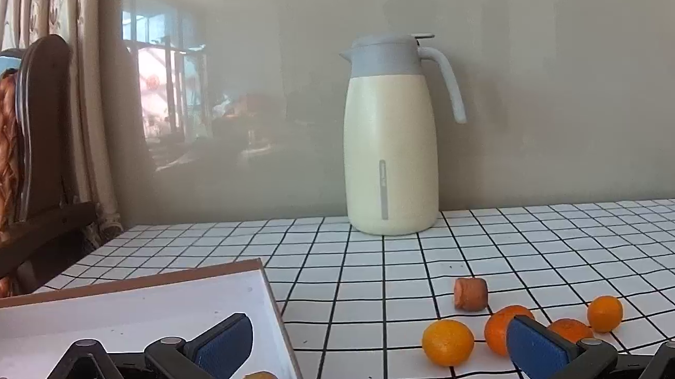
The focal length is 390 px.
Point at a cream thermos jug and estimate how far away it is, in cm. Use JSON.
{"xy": [391, 159], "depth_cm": 49.2}
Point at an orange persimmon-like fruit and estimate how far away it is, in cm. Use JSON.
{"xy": [497, 323], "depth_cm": 26.0}
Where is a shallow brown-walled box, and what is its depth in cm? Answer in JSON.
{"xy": [189, 306], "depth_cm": 32.5}
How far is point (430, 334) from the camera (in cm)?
25.9
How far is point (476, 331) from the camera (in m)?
0.301
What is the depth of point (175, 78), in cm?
59.0
